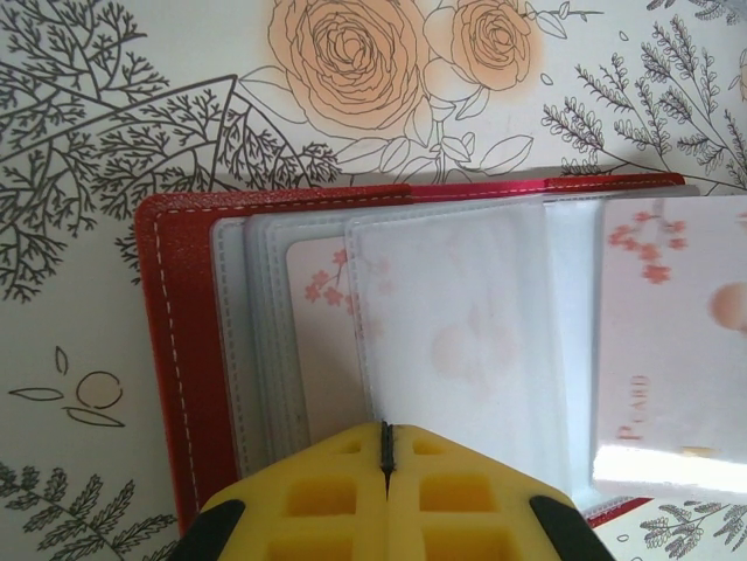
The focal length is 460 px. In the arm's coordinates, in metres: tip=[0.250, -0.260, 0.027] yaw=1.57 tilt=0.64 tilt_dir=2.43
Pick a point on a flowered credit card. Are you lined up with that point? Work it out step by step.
Flowered credit card: at (671, 339)
Where the gripper would land if lowered vertically: (358, 428)
Offset right in the picture ≈ 0.075 m
Offset up in the picture ≈ 0.018 m
Picture right, in the arm's axes = (cos(yaw), sin(yaw)) = (cos(1.57), sin(1.57)) = (0.001, 1.000)
Picture up, in the arm's axes = (-sin(yaw), cos(yaw)) = (-1.000, 0.001)
Move = offset right × picture right + offset up × picture up = 0.075 × (0.001, 1.000) + 0.018 × (-1.000, 0.001) = (-0.018, 0.075) m
Target = tip + move = (0.250, -0.260) + (-0.018, 0.075) = (0.232, -0.185) m
Distance to move = √((-0.018)² + 0.075²) = 0.077 m
Lined up (within 0.02 m)? 0.077 ≥ 0.02, so no
